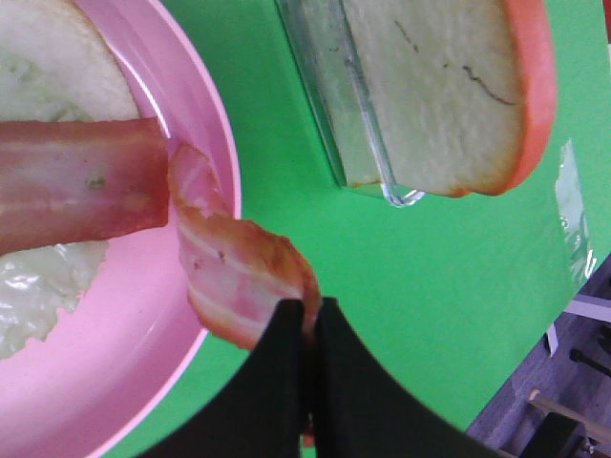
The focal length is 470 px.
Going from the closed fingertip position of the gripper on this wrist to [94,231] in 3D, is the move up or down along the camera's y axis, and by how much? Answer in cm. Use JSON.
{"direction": "up", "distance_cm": 2.3}

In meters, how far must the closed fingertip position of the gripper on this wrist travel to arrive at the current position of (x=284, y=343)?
0.028

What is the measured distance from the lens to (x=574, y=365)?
6.958 feet

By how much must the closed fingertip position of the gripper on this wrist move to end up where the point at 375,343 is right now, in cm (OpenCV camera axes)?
(4.8, 5.7, 19.1)

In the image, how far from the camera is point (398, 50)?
19.9 centimetres

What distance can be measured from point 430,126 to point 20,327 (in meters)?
0.173

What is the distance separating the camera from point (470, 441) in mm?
62

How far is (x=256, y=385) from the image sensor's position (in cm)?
7.8

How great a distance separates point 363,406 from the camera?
72mm

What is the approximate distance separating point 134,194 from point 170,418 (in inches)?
4.65

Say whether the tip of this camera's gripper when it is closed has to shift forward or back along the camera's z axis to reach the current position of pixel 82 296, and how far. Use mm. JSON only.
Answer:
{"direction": "forward", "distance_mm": 58}

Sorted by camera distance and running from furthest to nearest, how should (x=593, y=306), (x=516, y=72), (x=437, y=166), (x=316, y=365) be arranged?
1. (x=593, y=306)
2. (x=437, y=166)
3. (x=516, y=72)
4. (x=316, y=365)

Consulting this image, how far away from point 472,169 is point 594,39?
39.7cm

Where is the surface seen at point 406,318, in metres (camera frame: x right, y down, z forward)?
(0.071, 0.077, 0.329)

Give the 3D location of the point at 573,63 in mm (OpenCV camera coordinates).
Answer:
(258, -138, 455)

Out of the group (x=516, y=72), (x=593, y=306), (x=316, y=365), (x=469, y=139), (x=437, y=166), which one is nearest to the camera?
(x=316, y=365)

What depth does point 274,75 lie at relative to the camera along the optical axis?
0.254 metres

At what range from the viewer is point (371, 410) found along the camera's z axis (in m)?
0.071

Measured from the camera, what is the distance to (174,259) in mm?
212

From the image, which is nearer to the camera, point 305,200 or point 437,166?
point 437,166

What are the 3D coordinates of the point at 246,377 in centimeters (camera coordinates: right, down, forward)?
(-1.0, 2.9, 8.1)

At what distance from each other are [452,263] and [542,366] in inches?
75.18

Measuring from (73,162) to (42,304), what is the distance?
52 mm

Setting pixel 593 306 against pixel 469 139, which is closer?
pixel 469 139

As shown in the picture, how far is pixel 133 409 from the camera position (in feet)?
0.614

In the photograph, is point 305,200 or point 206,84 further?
point 305,200

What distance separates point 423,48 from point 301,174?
0.104m
